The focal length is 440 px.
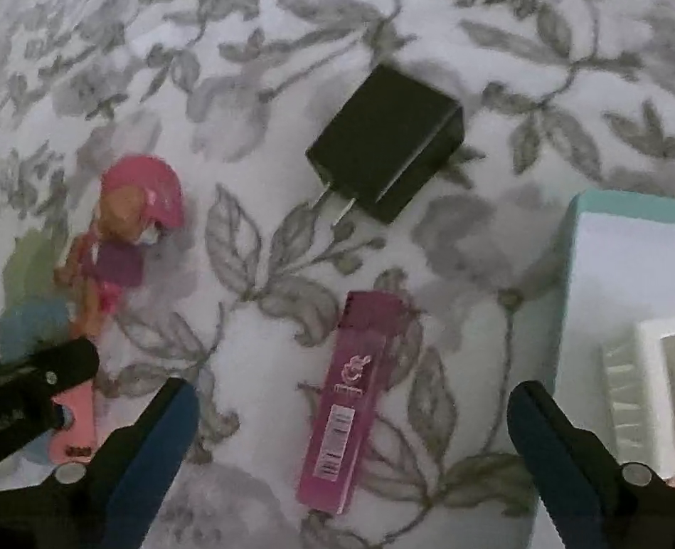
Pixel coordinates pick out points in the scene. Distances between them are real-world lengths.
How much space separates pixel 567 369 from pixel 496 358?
2.6 centimetres

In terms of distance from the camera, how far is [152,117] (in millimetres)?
217

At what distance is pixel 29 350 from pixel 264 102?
155 millimetres

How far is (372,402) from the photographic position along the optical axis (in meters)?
0.141

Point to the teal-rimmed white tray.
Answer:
(577,258)

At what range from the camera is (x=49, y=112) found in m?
0.244

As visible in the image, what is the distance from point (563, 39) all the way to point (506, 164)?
83 mm

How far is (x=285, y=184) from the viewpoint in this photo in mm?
183

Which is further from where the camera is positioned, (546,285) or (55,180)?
(55,180)

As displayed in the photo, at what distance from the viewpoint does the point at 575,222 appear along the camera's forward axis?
0.121 meters

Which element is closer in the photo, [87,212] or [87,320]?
[87,320]

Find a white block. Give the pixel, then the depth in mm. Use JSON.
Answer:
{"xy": [669, 394], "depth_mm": 97}

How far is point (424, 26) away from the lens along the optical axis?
19.3 centimetres

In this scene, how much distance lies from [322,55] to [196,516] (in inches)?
8.54

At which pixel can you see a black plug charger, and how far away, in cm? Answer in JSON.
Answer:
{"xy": [388, 144], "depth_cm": 14.9}

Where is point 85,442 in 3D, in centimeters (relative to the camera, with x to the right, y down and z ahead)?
(-10.9, 7.3, 15.7)

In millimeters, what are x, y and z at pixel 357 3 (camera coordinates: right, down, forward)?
(10, -150, 209)

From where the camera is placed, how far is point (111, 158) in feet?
0.706

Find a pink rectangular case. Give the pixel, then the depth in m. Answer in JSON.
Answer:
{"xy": [353, 401], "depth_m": 0.140}

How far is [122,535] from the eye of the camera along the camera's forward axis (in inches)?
2.53

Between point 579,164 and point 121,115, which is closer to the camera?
point 579,164
